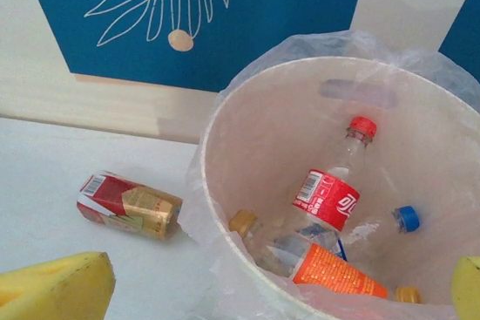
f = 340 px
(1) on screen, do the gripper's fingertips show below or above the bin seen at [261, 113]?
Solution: Below.
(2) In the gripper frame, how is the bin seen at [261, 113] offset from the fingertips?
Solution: 2.0 centimetres to the left / 5.5 centimetres down / 26.4 centimetres forward.
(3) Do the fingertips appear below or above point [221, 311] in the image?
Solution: Above.
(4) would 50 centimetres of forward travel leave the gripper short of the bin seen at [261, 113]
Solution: No.
